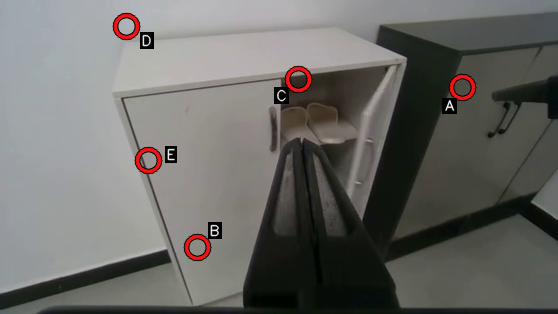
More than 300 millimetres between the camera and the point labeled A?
yes
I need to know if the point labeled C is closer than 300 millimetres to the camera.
no
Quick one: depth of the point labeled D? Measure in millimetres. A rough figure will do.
about 528 millimetres
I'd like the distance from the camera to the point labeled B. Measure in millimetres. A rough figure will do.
about 556 millimetres
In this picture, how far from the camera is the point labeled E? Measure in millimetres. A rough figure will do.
about 407 millimetres
